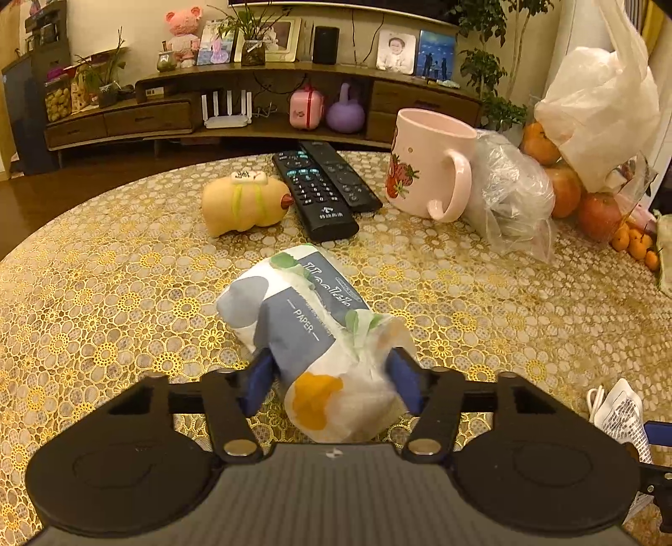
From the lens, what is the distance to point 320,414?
119 mm

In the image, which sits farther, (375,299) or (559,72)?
(559,72)

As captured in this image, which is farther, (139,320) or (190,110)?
(190,110)

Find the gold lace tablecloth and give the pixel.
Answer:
[105,294]

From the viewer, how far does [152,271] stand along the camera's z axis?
21.4cm

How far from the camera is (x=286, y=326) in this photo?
13.1cm

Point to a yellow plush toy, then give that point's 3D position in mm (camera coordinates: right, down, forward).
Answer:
(244, 202), at (-68, -59, 230)

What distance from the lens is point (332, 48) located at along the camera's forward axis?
1.230 metres

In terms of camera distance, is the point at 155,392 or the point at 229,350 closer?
the point at 155,392

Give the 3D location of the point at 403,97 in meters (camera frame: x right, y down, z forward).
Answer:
(0.309, -0.792, 1.177)

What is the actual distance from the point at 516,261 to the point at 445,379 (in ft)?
0.772

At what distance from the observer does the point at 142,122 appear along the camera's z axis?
122.1cm

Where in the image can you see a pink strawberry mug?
(429,164)

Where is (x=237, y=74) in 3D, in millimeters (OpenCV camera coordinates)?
(-470, -1017, 1268)

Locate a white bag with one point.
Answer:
(600, 109)

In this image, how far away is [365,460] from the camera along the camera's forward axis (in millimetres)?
57

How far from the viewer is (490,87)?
3.924 feet

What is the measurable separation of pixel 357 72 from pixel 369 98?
5.71 inches

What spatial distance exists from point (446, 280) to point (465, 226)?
0.311ft

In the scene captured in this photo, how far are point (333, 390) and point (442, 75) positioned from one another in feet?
5.638

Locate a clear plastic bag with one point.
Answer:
(513, 197)

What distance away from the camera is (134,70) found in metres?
1.249
